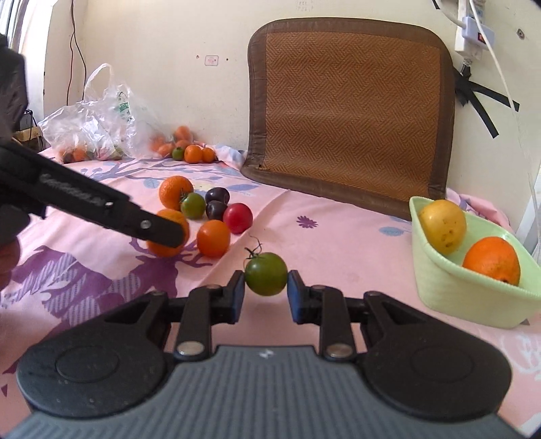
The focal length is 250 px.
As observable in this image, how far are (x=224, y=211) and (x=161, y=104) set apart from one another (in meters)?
0.45

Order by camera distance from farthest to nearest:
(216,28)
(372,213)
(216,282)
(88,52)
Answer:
(88,52) → (216,28) → (372,213) → (216,282)

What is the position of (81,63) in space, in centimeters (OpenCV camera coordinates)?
(-62.0, -52.4, 57.0)

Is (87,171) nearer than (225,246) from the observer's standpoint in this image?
No

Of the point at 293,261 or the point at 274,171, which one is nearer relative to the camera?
the point at 293,261

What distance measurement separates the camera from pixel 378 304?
80mm

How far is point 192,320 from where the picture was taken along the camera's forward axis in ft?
0.23

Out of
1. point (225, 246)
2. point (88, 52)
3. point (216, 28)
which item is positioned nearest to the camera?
point (225, 246)

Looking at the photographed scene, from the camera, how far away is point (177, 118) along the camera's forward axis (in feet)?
1.80

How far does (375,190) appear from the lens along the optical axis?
0.41m

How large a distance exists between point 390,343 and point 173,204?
0.846ft

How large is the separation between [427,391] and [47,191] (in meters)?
0.14

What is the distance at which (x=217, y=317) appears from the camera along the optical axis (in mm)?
92

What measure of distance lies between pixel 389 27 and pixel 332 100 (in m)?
0.18

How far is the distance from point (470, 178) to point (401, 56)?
0.27m

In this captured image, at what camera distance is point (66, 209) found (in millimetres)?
88

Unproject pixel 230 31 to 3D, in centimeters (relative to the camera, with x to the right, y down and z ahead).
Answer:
(-7.0, -38.8, 42.0)

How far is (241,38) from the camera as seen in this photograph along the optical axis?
421mm

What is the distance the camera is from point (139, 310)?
0.252 feet

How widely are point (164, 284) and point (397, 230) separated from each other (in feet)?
0.94

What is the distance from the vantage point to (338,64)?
1.218 ft

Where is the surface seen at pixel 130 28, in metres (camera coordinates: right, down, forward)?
(-0.370, -0.525, 0.480)

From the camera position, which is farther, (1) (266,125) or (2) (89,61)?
(2) (89,61)
